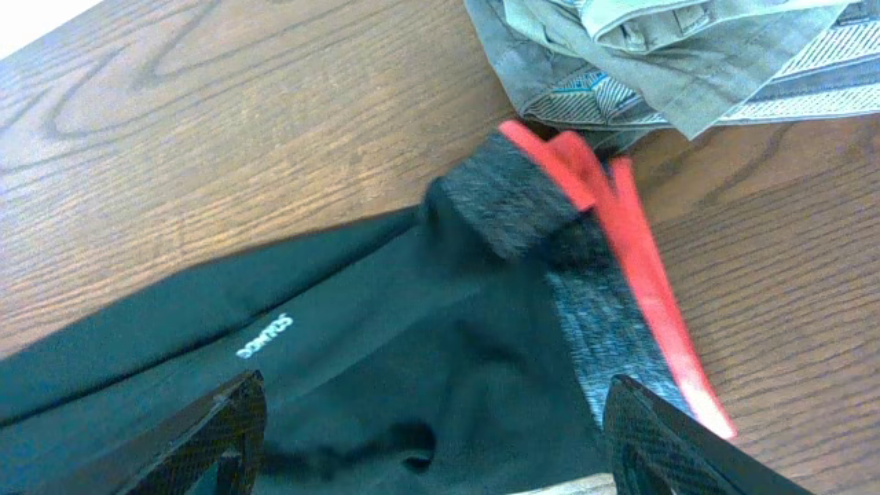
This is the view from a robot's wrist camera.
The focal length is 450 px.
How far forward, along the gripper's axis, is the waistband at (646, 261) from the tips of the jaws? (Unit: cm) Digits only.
10.9
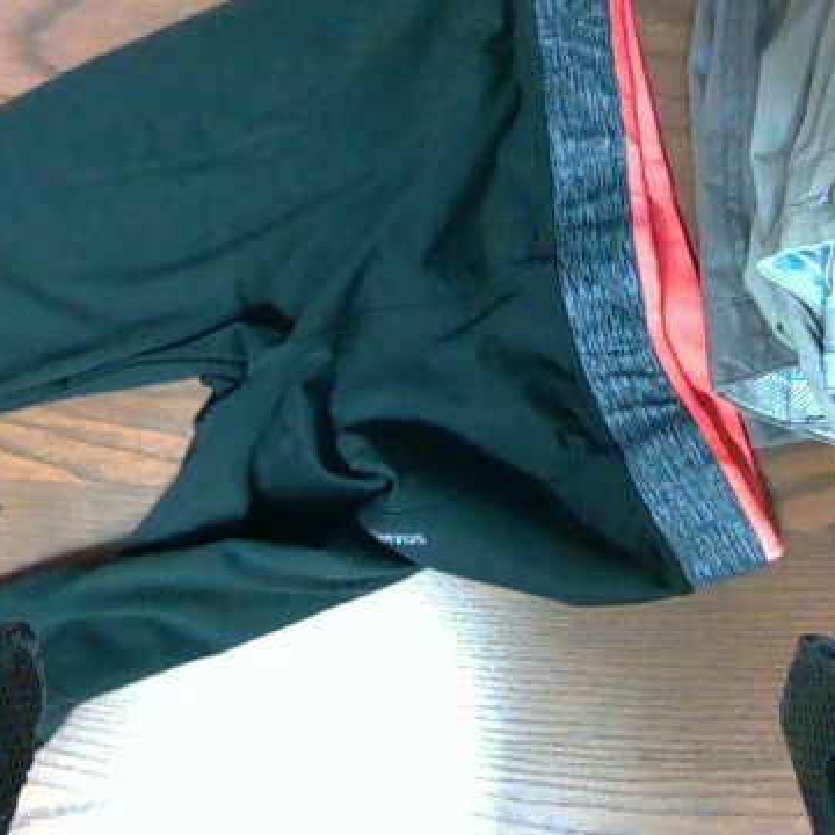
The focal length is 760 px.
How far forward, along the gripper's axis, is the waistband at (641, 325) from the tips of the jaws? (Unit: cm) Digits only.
28.3
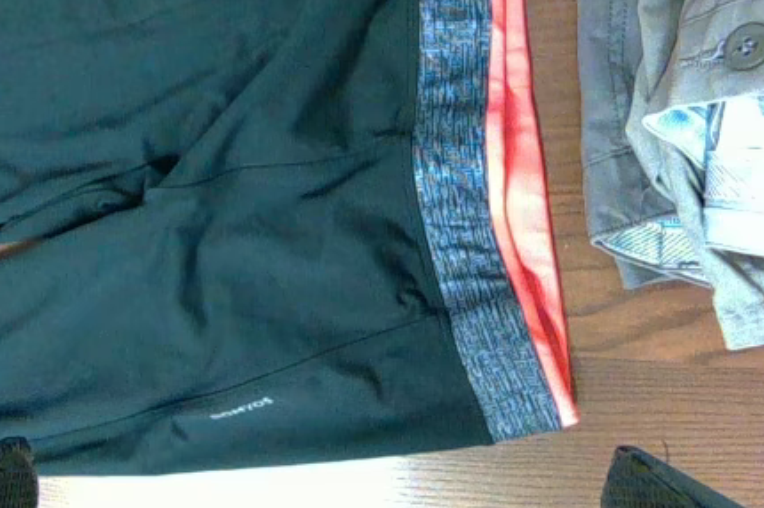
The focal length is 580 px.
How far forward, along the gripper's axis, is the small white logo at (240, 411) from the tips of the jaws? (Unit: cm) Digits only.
21.6
